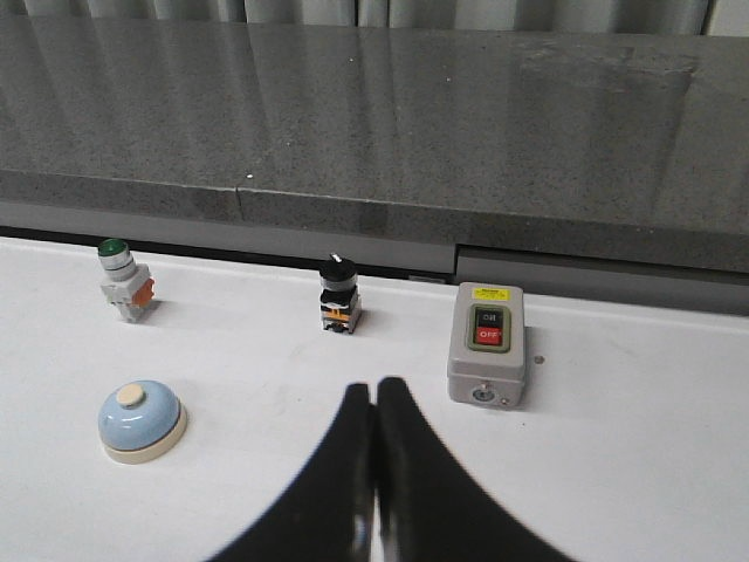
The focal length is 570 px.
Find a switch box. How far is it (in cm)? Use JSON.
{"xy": [487, 340], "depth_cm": 45.5}
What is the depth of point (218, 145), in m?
0.656
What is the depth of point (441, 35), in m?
0.998
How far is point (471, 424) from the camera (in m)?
0.456
